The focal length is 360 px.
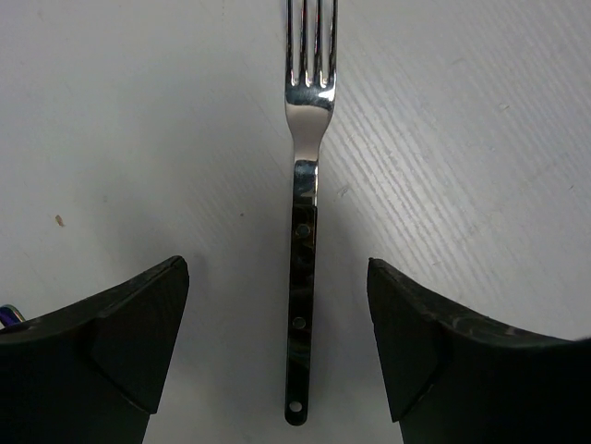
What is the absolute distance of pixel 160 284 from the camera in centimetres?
11.9

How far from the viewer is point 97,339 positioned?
8.2 centimetres

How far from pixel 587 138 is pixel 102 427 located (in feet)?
0.720

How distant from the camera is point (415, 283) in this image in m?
0.110

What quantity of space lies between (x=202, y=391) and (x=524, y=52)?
234 mm

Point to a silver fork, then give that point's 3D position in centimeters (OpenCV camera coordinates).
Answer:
[305, 231], at (0.8, 0.3, 17.8)

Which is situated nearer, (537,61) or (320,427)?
(537,61)

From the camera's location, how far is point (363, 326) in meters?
0.186

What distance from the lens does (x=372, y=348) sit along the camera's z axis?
18.7 cm

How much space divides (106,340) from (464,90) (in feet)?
0.580

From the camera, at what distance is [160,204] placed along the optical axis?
0.621ft

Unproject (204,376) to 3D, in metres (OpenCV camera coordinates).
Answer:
(-0.046, 0.083, 0.197)

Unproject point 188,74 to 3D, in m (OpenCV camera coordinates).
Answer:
(-0.050, -0.076, 0.181)

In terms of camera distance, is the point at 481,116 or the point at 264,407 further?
the point at 264,407

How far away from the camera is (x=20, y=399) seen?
0.061 metres

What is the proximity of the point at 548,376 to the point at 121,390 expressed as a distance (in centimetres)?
9.3

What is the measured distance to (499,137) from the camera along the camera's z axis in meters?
0.170
